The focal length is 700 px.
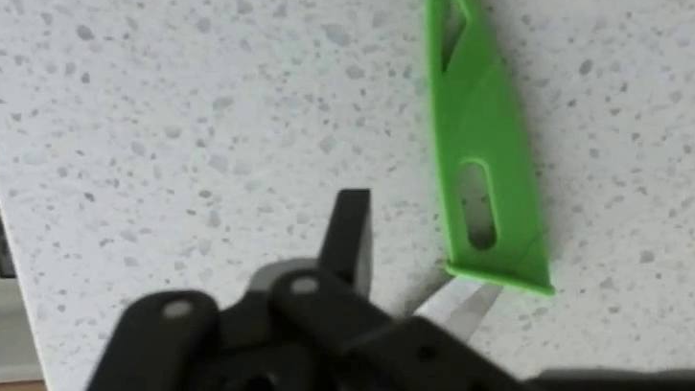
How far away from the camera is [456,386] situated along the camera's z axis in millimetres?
86

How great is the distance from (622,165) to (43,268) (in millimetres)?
161

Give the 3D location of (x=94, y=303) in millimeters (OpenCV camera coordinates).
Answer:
(-70, 30, 208)

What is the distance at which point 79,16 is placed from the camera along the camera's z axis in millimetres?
173

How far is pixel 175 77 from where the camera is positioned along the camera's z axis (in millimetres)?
179

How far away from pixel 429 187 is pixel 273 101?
4.8 cm

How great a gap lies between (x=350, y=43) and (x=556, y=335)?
10.9 centimetres

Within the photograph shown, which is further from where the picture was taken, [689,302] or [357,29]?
[689,302]

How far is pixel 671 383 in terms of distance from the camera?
0.093 m

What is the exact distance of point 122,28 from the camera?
0.571 ft

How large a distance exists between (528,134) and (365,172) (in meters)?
0.045

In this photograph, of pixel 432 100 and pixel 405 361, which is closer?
pixel 405 361

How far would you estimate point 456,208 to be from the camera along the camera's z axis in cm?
18.9

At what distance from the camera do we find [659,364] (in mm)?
217

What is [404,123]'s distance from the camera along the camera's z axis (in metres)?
0.184

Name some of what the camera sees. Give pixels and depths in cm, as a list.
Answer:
- green knife sheath [490,116]: 17.8 cm

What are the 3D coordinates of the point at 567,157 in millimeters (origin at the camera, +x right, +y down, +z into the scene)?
(60, -10, 187)

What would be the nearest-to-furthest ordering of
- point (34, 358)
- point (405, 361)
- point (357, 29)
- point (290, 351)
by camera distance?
point (405, 361), point (290, 351), point (357, 29), point (34, 358)
